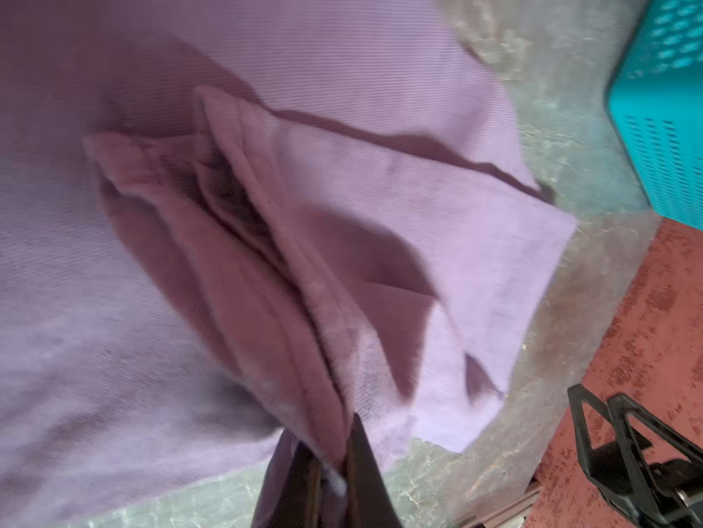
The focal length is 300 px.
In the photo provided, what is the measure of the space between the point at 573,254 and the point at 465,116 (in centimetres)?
26.1

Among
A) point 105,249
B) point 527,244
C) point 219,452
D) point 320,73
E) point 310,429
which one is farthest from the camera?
point 527,244

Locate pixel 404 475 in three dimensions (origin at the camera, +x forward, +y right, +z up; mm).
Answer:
(296, 50, -195)

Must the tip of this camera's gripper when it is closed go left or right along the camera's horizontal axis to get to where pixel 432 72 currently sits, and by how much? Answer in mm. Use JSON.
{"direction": "right", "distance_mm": 47}

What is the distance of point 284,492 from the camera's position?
0.06 m

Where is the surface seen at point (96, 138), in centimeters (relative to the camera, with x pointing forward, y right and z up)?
(9.0, -8.3, 3.8)

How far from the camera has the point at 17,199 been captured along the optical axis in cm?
8.6

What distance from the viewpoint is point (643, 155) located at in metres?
0.32

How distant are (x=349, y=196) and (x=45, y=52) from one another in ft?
0.36

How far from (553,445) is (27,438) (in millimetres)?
760

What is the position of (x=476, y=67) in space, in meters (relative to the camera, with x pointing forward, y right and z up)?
(0.168, 0.068, 0.102)

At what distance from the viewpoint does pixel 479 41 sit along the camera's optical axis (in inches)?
6.96

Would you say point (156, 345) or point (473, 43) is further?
point (473, 43)

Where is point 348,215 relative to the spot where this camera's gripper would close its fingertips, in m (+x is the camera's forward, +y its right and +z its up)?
(0.043, 0.004, 0.071)

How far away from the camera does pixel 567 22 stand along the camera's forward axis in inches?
8.61

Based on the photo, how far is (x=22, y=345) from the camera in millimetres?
91

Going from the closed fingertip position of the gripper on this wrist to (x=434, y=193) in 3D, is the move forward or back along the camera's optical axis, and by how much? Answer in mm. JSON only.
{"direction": "forward", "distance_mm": 66}

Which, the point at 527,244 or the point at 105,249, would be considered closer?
the point at 105,249

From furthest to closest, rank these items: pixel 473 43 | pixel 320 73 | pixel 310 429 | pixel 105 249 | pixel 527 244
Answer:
1. pixel 527 244
2. pixel 473 43
3. pixel 320 73
4. pixel 105 249
5. pixel 310 429

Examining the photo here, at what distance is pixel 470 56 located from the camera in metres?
0.17

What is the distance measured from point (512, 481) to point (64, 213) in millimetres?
643

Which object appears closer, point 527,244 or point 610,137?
point 527,244

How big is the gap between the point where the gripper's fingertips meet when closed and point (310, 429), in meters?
0.02

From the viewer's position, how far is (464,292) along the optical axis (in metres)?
0.20

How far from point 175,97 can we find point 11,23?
1.67 inches

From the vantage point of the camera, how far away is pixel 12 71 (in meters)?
0.08

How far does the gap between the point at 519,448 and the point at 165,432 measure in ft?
1.70
